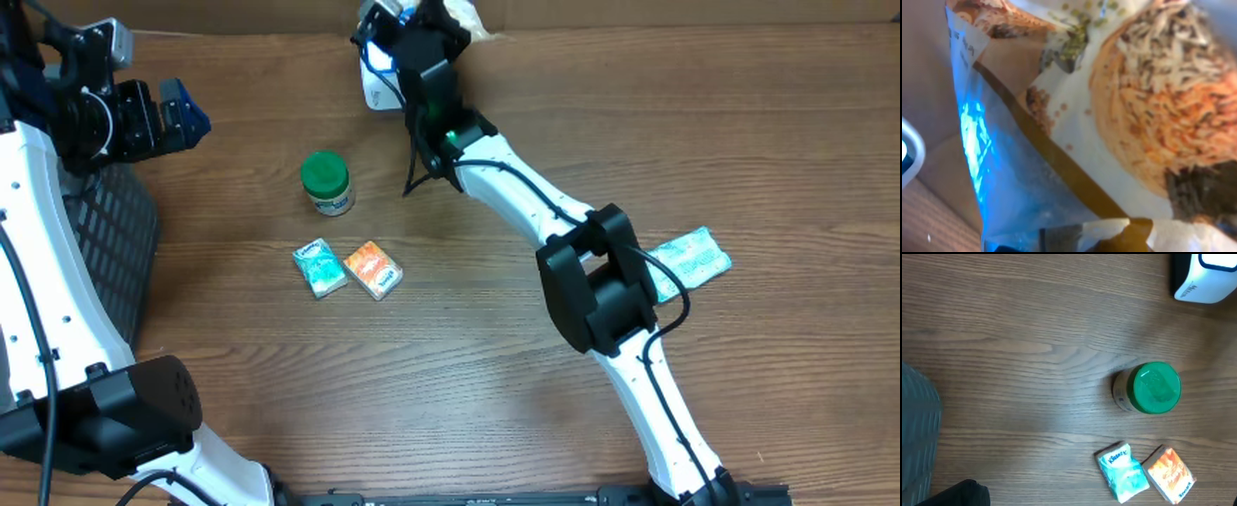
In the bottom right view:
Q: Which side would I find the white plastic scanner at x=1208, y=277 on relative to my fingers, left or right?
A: right
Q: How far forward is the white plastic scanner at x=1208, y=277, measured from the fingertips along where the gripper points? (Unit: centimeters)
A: 34.5
